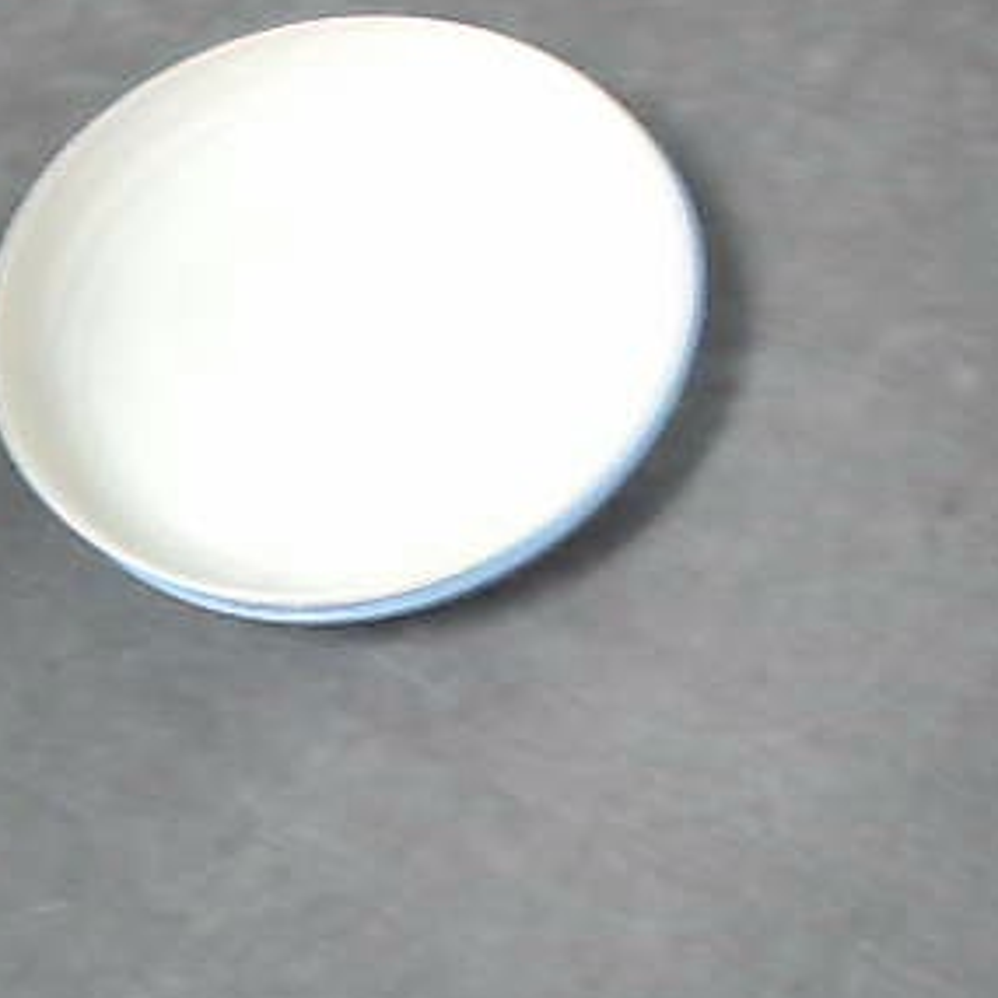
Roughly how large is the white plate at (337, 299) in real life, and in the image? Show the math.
Real span ≈ 20.0 cm
Edges: (54, 511), (637, 122)
Span in pixels = √((637 - 54)² + (511 - 122)²) = 701 px
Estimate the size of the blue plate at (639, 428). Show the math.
Real span ≈ 20.0 cm
Edges: (53, 511), (636, 123)
Span in pixels = √((636 - 53)² + (511 - 123)²) = 700 px
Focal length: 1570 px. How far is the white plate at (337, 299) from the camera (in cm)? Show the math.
Depth = focal length · real span / span in pixels = 1570 · 20.0 / 701 = 44.8 cm
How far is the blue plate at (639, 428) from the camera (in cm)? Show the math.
Depth = focal length · real span / span in pixels = 1570 · 20.0 / 700 = 44.9 cm
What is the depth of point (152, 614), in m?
0.460
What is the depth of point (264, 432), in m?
0.464
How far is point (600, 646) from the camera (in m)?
0.429
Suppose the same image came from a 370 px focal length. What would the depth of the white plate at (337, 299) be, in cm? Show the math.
Depth = focal length · real span / span in pixels = 370 · 20.0 / 701 = 10.6 cm
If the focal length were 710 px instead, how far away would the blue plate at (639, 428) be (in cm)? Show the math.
Depth = focal length · real span / span in pixels = 710 · 20.0 / 700 = 20.3 cm
